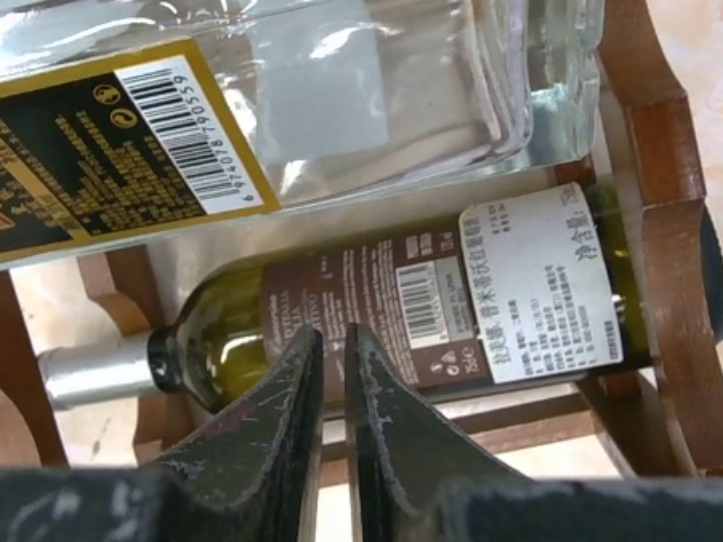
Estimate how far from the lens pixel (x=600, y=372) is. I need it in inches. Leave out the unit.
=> 9.5
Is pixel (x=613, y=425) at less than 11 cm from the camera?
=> No
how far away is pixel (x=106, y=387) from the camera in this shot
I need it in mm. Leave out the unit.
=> 303
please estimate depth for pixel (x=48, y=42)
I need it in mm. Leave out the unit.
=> 109
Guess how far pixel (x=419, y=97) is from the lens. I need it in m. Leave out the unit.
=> 0.122
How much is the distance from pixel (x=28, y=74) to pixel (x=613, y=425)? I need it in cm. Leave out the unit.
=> 22.4
